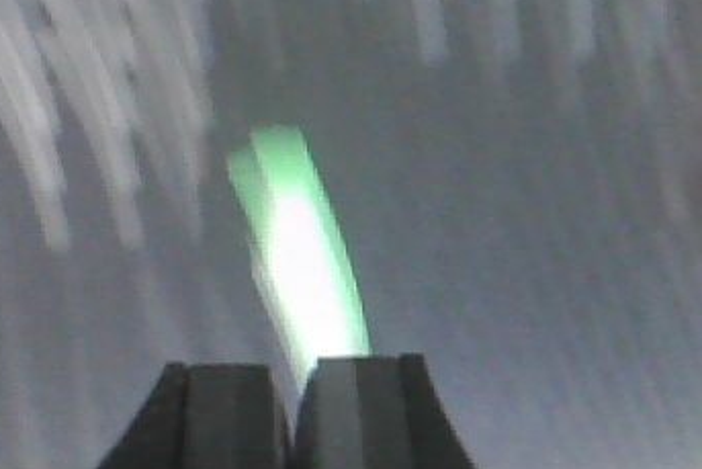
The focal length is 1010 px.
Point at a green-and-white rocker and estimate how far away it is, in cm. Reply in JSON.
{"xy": [301, 263], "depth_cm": 26.9}
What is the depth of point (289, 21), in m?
0.23
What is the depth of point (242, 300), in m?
0.27
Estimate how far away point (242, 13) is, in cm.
22.2
